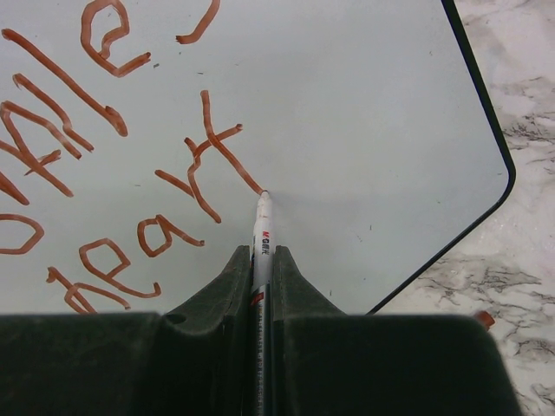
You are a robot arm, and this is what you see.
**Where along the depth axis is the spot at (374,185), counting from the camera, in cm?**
20.5 cm

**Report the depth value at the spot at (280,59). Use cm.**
15.2 cm

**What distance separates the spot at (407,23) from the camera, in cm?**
16.3 cm

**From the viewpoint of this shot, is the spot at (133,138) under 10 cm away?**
no

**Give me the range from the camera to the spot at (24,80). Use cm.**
12.8 cm

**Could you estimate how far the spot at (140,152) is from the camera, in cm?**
15.4 cm

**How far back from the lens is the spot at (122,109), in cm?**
14.2 cm

